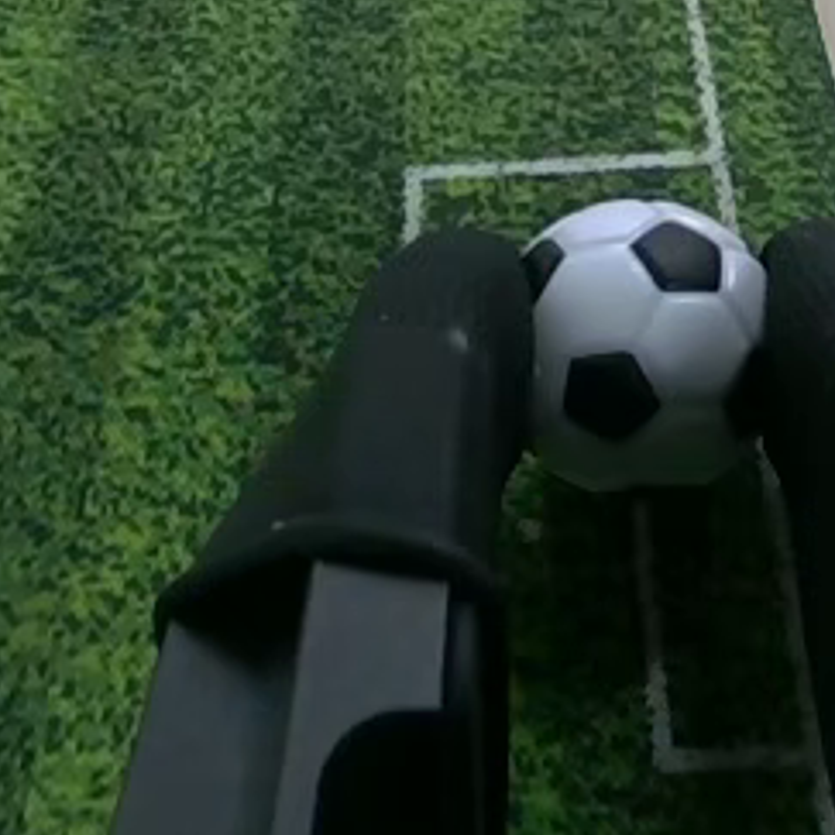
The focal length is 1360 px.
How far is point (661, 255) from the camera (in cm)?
9.6
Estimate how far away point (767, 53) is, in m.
0.145
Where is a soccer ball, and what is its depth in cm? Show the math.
Location: (637, 345)
Edge pixels: (641, 199), (655, 487)
Apparent size = √((655 - 641)² + (487 - 199)²) = 288 px
Actual size ≈ 2.1 cm
Distance from the camera = focal length × actual size / apparent size = 1360 × 2.1 / 288 = 9.9 cm
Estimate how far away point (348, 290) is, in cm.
12.8
